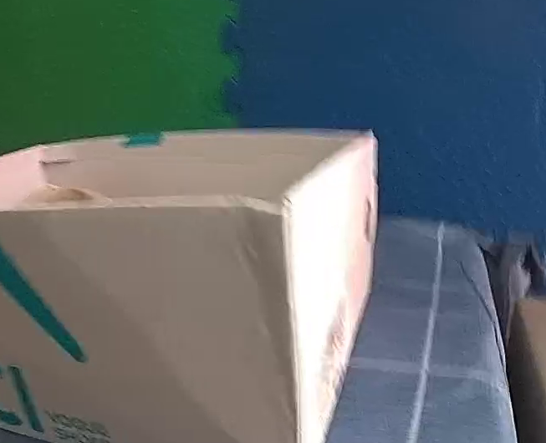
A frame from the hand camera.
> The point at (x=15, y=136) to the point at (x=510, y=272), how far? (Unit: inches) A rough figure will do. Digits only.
28
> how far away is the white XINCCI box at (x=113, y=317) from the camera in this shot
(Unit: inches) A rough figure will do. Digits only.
7
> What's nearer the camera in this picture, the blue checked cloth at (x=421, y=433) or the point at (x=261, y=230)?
point at (x=261, y=230)
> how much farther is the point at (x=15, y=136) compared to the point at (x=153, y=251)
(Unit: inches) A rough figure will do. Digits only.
23
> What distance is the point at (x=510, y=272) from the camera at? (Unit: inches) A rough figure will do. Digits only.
18
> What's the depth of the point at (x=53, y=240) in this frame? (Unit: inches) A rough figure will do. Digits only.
7
